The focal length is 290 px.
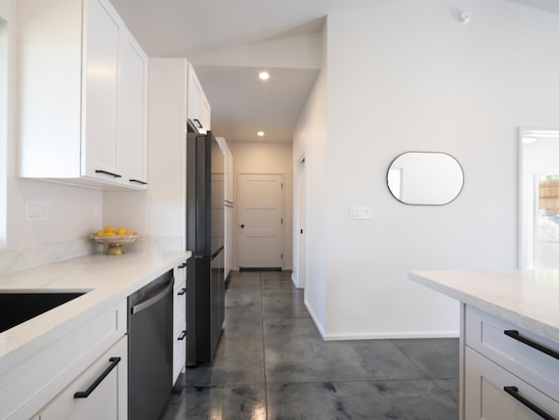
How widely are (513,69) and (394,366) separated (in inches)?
114

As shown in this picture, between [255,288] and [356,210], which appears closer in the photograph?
[356,210]

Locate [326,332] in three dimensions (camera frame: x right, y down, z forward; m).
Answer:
(0.42, 1.09, 2.59)

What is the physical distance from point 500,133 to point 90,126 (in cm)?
330

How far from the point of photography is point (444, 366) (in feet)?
7.08

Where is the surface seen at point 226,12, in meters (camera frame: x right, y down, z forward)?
(-0.45, -1.68, 2.46)

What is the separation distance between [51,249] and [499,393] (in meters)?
2.05

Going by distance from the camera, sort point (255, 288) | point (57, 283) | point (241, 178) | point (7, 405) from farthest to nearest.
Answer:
1. point (241, 178)
2. point (255, 288)
3. point (57, 283)
4. point (7, 405)

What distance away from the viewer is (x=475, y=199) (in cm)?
272

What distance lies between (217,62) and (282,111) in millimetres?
1347

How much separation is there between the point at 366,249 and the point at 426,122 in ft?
4.22

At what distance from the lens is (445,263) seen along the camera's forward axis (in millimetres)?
2683

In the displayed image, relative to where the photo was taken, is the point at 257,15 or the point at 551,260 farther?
the point at 551,260

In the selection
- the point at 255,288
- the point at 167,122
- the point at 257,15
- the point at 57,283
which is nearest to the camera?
the point at 57,283

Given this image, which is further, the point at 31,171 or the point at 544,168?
the point at 544,168

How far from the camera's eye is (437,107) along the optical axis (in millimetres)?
2698

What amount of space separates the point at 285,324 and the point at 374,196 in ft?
5.08

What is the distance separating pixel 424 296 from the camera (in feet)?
8.75

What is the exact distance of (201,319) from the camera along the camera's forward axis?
209 cm

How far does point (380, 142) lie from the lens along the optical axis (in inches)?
104

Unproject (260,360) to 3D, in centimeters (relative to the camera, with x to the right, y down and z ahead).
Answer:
(-14, 115, 221)

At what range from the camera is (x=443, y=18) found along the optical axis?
8.85 ft

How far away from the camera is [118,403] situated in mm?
1058
